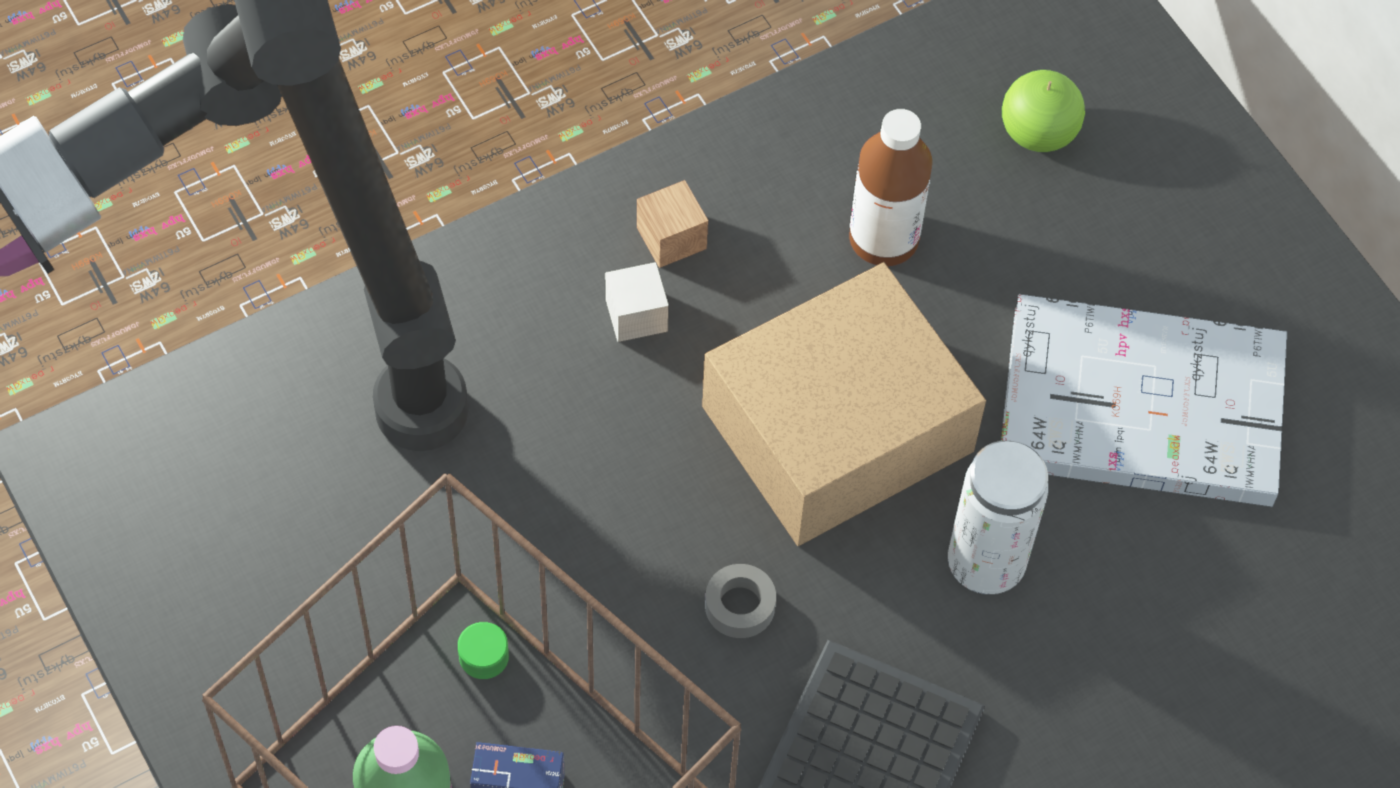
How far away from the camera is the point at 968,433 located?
7.268 feet

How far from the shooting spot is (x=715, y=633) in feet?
7.12

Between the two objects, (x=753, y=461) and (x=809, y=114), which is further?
(x=809, y=114)

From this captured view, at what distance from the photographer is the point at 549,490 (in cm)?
222.8

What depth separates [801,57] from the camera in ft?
11.78

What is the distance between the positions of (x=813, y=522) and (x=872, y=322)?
165 mm

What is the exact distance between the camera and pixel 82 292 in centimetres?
339.5

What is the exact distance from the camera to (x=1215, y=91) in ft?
7.98

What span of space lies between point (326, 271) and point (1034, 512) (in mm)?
1528

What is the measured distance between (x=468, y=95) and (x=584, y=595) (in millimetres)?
1654

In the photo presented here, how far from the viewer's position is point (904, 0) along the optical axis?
11.937ft

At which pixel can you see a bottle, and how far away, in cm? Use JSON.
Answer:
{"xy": [891, 191], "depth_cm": 223.8}

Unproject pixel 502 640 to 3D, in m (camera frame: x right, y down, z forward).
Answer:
(-0.150, 0.188, 2.139)

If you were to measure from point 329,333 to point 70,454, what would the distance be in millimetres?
229

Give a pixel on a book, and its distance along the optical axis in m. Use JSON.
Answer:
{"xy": [1147, 399], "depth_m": 2.257}

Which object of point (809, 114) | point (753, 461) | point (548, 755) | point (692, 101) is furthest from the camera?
point (692, 101)

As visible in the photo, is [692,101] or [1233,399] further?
[692,101]

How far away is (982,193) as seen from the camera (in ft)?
7.79

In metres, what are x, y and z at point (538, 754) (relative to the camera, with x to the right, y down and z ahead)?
(-0.119, 0.266, 2.072)
